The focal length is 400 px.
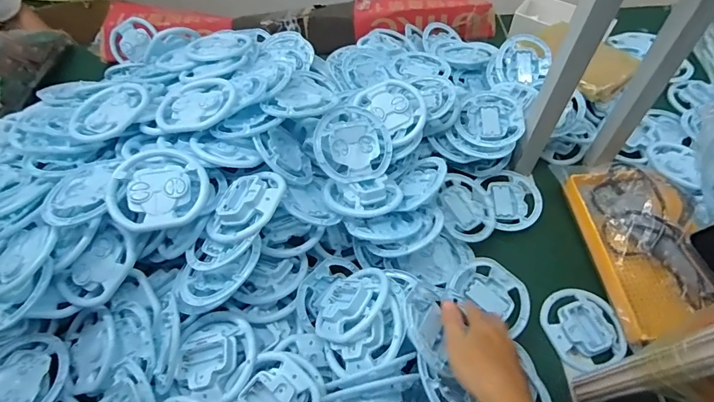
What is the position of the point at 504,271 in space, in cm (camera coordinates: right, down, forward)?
(19.5, 9.3, 53.7)

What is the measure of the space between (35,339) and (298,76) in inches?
18.82

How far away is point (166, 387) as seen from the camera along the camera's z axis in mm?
436

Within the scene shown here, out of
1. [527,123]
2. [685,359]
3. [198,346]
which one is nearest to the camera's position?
[685,359]

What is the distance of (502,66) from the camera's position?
68.4 cm

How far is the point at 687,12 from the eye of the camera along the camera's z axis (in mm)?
432

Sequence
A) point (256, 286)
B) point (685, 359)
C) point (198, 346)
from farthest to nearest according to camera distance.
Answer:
point (256, 286), point (198, 346), point (685, 359)

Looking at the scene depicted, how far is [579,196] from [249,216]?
0.47m

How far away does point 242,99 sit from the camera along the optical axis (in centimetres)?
51.7

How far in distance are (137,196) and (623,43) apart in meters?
0.91

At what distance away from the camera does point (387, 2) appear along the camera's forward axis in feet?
2.67

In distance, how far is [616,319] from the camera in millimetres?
524

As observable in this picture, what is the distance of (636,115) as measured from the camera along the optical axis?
0.56m

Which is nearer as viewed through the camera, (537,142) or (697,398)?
(697,398)

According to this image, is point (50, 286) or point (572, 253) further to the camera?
point (572, 253)

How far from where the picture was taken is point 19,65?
78.7 cm

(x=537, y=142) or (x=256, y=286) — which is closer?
(x=256, y=286)

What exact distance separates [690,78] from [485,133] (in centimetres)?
48.2

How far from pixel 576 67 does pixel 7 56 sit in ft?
3.23

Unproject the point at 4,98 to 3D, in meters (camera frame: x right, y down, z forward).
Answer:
(-0.652, -0.191, 0.749)

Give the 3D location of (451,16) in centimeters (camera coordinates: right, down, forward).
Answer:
(19.1, -37.2, 79.7)

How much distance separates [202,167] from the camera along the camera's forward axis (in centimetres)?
47.7

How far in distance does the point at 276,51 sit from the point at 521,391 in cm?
57.7
